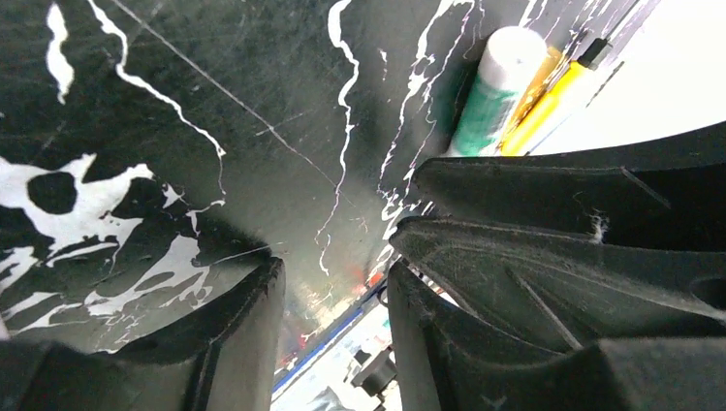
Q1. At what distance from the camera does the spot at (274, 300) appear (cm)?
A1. 12.5 centimeters

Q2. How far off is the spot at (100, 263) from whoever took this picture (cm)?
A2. 8.0 centimeters

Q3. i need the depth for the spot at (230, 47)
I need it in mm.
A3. 68 millimeters

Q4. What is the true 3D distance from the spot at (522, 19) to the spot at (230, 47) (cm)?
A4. 13.5 centimeters

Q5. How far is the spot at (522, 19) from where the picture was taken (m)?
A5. 0.164 meters

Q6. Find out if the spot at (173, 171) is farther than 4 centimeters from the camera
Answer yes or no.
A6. yes

